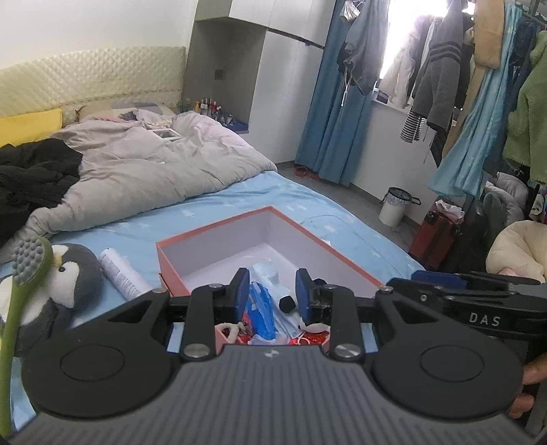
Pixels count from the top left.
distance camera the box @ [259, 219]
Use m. 0.65
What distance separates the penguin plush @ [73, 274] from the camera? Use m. 0.37
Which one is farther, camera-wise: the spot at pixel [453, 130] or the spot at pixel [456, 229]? spot at pixel [456, 229]
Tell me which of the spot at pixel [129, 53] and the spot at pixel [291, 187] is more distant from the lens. spot at pixel [129, 53]
